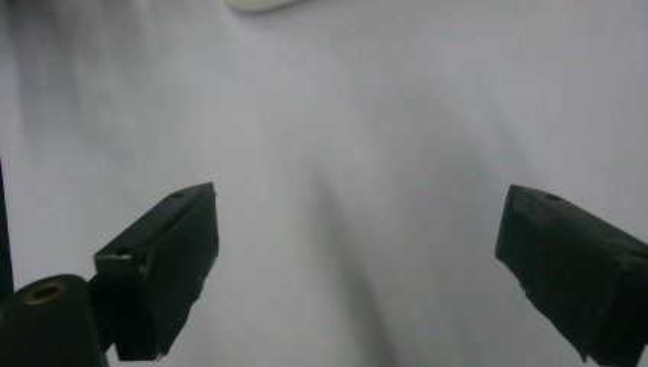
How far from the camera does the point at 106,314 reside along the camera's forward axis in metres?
0.062

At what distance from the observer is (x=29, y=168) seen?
0.677 feet

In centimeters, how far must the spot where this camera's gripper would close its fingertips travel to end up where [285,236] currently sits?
8.6

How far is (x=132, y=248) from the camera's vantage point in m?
0.062

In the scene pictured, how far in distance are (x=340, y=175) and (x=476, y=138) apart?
0.085 metres

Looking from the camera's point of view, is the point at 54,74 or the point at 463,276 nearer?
the point at 463,276

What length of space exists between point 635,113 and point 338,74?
0.180 m

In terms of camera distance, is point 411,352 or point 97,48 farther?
point 97,48

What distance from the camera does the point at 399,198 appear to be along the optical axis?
19.2 cm

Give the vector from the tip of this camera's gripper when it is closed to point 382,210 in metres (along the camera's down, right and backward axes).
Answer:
(0.009, 0.025, -0.078)

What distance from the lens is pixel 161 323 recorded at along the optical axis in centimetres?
6.5

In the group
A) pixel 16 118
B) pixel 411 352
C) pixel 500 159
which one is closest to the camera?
pixel 411 352

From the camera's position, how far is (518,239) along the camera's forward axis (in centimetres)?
8.4

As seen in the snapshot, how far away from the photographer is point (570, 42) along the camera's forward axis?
213 millimetres

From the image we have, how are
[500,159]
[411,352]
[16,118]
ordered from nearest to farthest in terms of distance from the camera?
[411,352]
[500,159]
[16,118]

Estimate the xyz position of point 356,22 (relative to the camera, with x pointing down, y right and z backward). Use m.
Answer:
(-0.109, 0.023, -0.224)

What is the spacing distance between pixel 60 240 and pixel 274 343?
0.140 m

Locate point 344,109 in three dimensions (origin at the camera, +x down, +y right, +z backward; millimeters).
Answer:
(-46, 13, -208)

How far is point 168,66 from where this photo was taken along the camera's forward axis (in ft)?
0.724

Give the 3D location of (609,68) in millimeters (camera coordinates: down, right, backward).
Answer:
(-72, 179, -207)

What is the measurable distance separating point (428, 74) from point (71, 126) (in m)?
0.232

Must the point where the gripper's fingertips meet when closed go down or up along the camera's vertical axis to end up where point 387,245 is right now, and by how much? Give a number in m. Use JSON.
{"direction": "down", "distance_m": 0.028}

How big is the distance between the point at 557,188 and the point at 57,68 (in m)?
0.327

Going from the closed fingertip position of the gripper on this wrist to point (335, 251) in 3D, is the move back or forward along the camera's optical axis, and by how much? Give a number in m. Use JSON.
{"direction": "forward", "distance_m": 0.073}

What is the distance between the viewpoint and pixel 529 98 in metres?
0.204

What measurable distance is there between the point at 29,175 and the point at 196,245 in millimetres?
199
